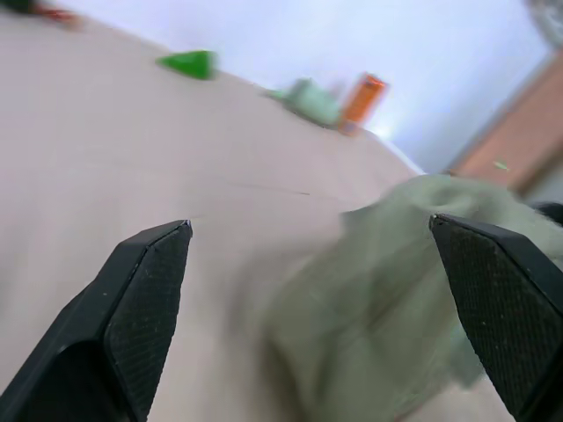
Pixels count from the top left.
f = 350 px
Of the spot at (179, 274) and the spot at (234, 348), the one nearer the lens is the spot at (179, 274).
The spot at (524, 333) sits 2.5 in from the camera.
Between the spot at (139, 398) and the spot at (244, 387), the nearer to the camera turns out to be the spot at (139, 398).
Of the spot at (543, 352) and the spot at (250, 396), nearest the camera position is the spot at (543, 352).
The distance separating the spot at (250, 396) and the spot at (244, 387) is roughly 0.2 in.
